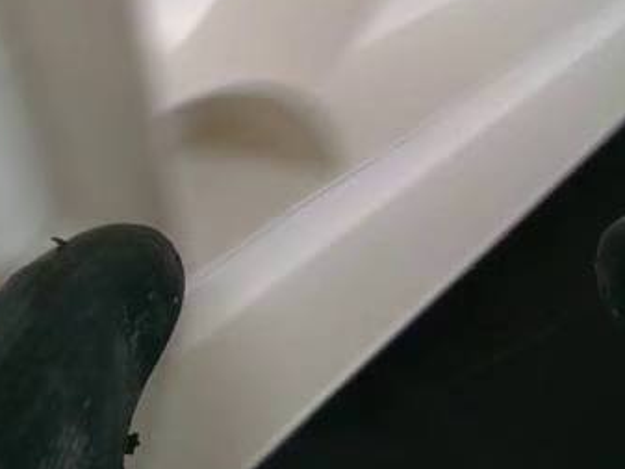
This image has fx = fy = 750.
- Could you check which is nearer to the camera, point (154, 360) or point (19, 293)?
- Point (19, 293).
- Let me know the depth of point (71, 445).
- 72 mm.
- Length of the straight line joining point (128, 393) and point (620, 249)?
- 63 mm.
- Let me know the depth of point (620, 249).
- 96 mm.
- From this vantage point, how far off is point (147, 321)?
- 90 mm.
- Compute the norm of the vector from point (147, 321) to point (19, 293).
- 19 mm.
